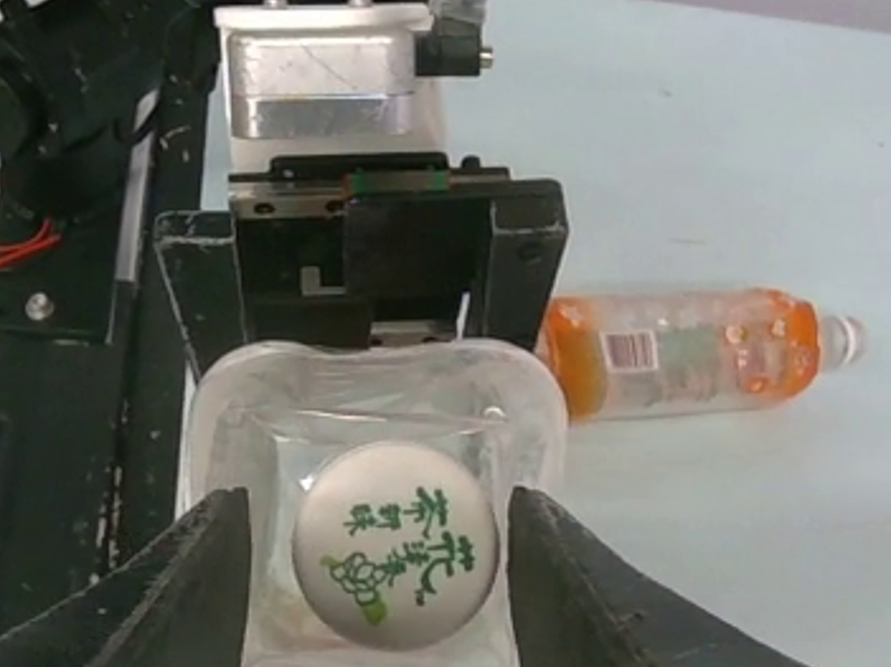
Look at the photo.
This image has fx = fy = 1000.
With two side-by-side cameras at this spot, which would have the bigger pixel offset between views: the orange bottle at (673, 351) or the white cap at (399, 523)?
The white cap
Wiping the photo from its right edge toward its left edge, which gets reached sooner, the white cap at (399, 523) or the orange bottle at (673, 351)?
The orange bottle
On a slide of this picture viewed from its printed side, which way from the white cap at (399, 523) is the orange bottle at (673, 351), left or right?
Right
